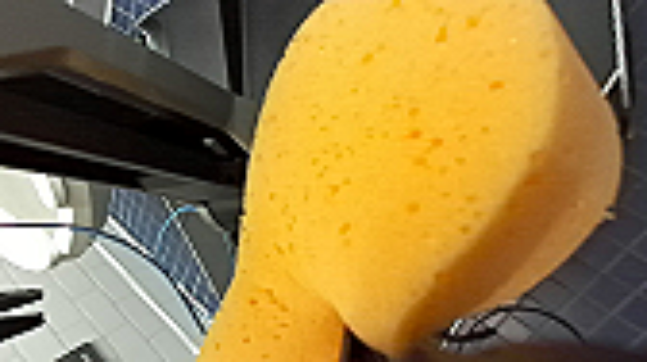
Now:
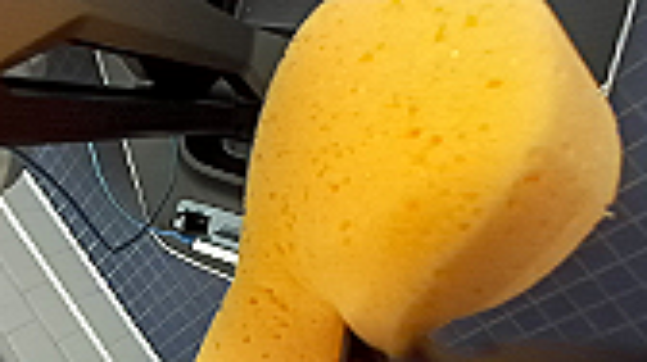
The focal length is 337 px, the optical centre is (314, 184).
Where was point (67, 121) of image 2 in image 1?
moved
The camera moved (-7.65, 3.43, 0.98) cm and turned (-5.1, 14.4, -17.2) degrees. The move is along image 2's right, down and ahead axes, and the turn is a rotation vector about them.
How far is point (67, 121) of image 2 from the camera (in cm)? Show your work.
Same point in image 1: it moved, so can't triangulate
Depth ≈ 14.0 cm
